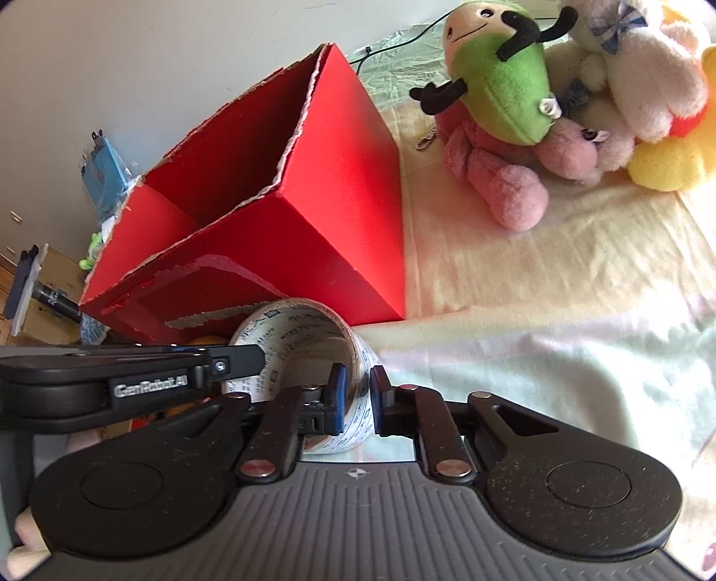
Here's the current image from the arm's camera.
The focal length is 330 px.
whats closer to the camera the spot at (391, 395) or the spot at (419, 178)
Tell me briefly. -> Should be the spot at (391, 395).
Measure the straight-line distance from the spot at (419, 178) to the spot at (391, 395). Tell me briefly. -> Approximately 215mm.
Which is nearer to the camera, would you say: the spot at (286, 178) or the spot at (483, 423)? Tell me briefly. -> Closer: the spot at (483, 423)
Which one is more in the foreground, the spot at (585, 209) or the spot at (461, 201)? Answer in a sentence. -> The spot at (585, 209) is the nearer one.
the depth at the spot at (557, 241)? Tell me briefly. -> About 183mm from the camera.
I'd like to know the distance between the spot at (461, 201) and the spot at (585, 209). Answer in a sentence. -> That's roughly 94mm.
